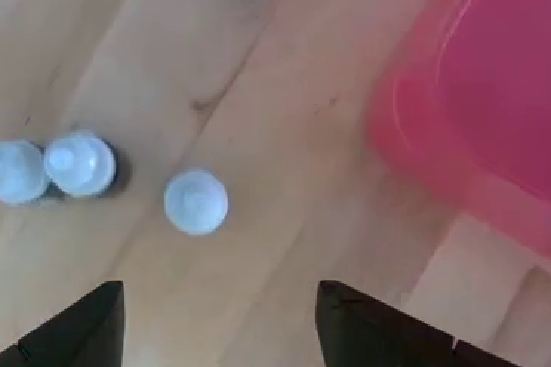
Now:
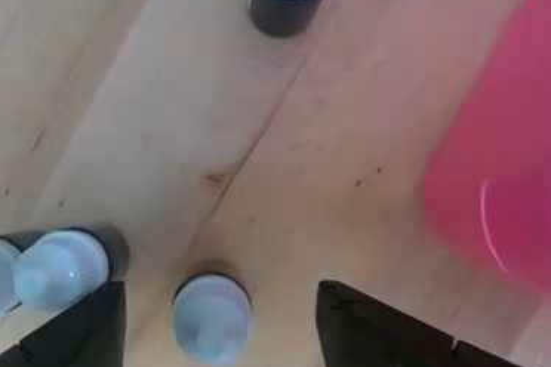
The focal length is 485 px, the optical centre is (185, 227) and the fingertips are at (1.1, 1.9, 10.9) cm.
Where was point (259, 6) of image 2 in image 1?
out of view
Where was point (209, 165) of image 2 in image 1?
[196, 95]
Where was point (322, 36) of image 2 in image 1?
out of view
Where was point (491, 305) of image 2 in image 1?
[421, 212]
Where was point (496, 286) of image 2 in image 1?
[426, 197]
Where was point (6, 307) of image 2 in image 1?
[39, 188]
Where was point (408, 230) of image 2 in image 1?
[356, 150]
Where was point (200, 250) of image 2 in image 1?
[189, 164]
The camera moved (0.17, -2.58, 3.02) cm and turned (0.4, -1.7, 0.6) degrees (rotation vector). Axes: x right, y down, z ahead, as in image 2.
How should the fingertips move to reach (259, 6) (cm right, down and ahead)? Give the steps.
In image 1: out of view, so can't triangulate
Depth ≈ 11.8 cm
Right of the camera = (x - centre x) × depth / focal length = (259 - 185) × 11.8 / 485 = 1.8 cm
Down from the camera = (y - centre y) × depth / focal length = (6 - 227) × 11.8 / 485 = -5.4 cm
From the fingertips = (right, down, depth) - fingertips = (1.8, -5.4, 11.8) - (1.1, 1.9, 10.9) = (0.7, -7.3, 0.9) cm
Would closing now pinch that exact spot? no
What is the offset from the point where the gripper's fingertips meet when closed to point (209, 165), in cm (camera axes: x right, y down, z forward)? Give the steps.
In image 1: (196, 95)
Lens distortion: small
With the camera's turn undone = (196, 95) rotated by (-0.4, 1.7, -0.6) degrees = (209, 98)
Parallax in y = 98 - 165 = -67 px
Pixels from centre = 98 - 227 = -129 px
Depth = (focal length × move down - pixels from centre × move ahead) / parallax = (485 × (-2.58) - (-129) × 3.02) / (-67) = (-1251.3 - (-389.58)) / (-67) = -861.72 / (-67) = 12.9 cm
Right of the camera = (x - centre x) × depth / focal length = (209 - 185) × 12.9 / 485 = 0.6 cm
Down from the camera = (y - centre y) × depth / focal length = (165 - 227) × 12.9 / 485 = -1.6 cm
From the fingertips = (right, down, depth) - fingertips = (0.6, -1.6, 12.9) - (1.1, 1.9, 10.9) = (-0.5, -3.5, 2.0) cm
Would closing now pinch that exact spot? no
